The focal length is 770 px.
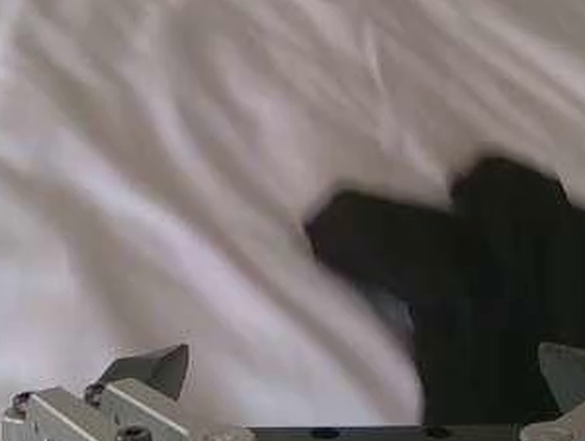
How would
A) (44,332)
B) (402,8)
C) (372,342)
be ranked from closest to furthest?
(44,332)
(372,342)
(402,8)

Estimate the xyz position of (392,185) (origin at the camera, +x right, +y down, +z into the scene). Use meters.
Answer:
(0.071, -0.025, 0.545)

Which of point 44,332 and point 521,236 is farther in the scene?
point 521,236

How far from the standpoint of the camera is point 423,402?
1.191ft

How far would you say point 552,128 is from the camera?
2.374ft

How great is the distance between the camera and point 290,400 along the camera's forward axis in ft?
1.155

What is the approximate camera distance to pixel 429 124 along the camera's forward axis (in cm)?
64.3

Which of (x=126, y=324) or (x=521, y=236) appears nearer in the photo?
(x=126, y=324)

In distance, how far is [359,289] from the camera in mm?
437

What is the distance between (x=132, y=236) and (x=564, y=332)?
24.1cm

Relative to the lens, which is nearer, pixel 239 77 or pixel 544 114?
pixel 239 77

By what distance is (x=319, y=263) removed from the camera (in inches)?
17.62

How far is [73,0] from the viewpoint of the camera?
2.102 ft

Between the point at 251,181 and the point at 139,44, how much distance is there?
0.183 meters

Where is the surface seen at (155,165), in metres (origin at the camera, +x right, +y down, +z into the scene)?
(-0.084, -0.034, 0.479)

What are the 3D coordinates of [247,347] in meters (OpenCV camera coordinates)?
(-0.021, 0.060, 0.371)

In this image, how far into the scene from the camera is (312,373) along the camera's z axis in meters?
0.369

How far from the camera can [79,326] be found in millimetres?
350

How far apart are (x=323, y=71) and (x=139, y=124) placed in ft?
0.677

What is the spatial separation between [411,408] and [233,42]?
0.402 m

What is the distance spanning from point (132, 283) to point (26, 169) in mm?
104

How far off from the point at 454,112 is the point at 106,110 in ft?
1.050

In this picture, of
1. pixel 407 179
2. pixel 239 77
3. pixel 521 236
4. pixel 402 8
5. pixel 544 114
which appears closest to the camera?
pixel 521 236
